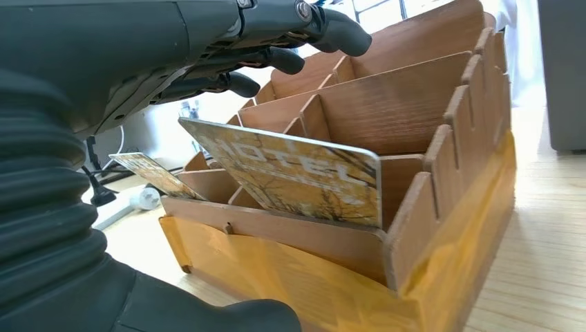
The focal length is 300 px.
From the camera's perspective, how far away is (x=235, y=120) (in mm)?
275

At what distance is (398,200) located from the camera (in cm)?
11.7

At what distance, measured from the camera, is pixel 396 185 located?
0.115m

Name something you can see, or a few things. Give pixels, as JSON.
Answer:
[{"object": "hotel key card", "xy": [297, 173]}]

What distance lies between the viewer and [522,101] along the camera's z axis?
646mm

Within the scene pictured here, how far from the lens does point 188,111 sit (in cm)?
95.2
